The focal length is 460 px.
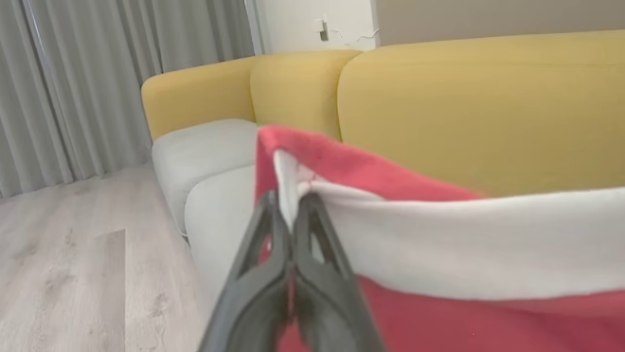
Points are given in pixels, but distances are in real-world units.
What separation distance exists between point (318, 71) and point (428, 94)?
72.4 centimetres

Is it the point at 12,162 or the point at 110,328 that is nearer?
the point at 110,328

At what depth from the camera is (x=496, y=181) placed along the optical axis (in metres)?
1.001

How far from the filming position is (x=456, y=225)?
0.367 ft

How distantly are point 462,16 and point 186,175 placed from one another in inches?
42.61

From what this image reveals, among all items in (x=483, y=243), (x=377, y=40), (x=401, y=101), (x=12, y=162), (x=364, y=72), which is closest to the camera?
(x=483, y=243)

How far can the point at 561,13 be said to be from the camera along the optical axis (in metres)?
1.097

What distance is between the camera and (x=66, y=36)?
320.8cm

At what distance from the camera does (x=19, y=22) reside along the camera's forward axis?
3.077 meters

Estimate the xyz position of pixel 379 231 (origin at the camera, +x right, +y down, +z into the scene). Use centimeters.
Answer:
(1.5, 1.3, 11.0)

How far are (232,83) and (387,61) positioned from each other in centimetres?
157.2

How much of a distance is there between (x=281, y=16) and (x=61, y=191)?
1964 millimetres

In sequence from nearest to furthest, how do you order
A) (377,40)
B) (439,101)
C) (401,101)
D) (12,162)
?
(439,101), (401,101), (377,40), (12,162)

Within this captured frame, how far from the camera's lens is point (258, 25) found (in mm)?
3368

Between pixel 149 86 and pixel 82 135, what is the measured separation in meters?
1.017

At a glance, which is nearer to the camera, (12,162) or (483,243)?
(483,243)

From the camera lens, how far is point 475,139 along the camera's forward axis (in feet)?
3.405

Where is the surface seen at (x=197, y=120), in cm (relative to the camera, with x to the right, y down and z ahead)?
(-70.0, -34.0, 277.0)

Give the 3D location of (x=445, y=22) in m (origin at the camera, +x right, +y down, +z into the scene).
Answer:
(0.422, -0.490, 1.485)

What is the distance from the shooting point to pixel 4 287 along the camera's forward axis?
1.816m

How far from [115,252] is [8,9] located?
2.213 metres

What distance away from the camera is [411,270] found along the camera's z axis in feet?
0.376

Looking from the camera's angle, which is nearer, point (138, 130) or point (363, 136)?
point (363, 136)
